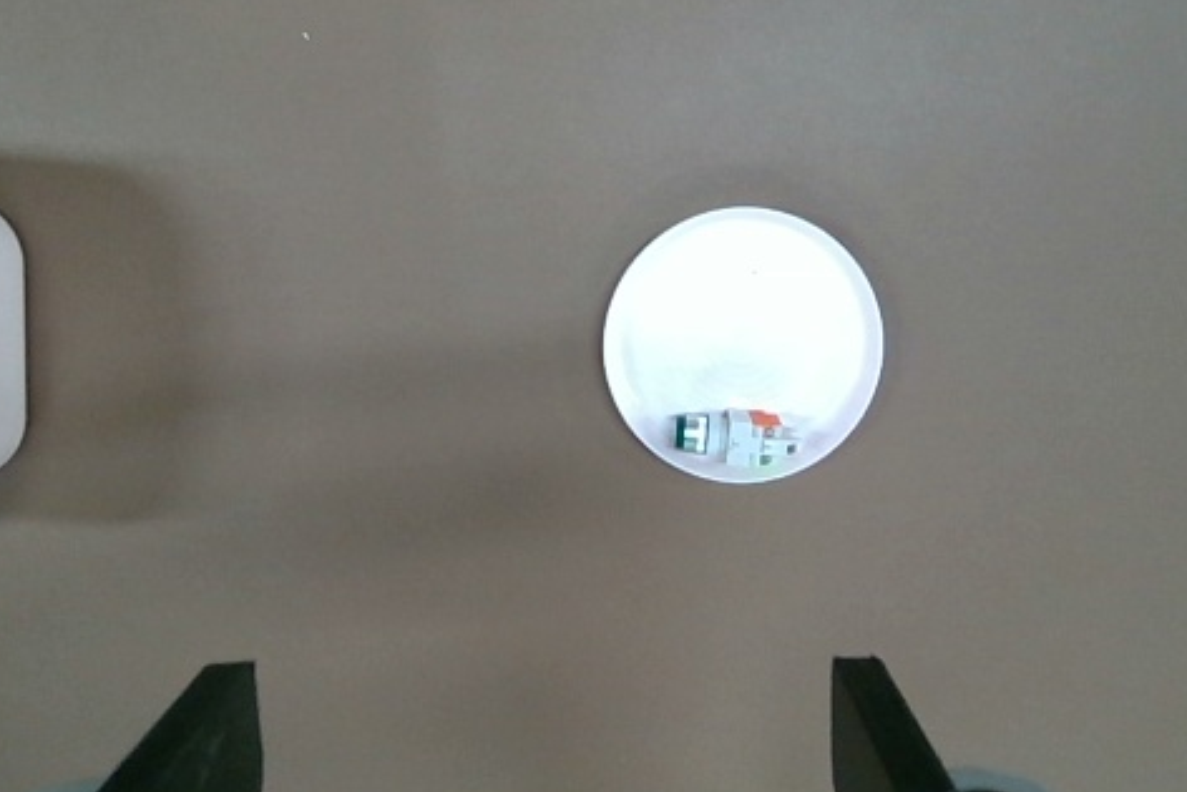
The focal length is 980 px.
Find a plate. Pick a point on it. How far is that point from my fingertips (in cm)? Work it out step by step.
Where the fingertips would meet: at (545, 674), depth ~ 16.4 cm
Plate: at (745, 310), depth ~ 65.7 cm
Ahead = object depth - fingertip depth = 65.7 - 16.4 = 49.3 cm
Right of the fingertips ~ 10.3 cm
Down from the fingertips ~ -6.6 cm
Straight-line distance = sqrt(ahead**2 + right**2 + down**2) = sqrt(49.3**2 + 10.3**2 + (-6.6)**2) = 50.8 cm
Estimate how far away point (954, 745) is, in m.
0.696
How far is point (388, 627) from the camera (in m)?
0.699
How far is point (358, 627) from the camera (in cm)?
70.0
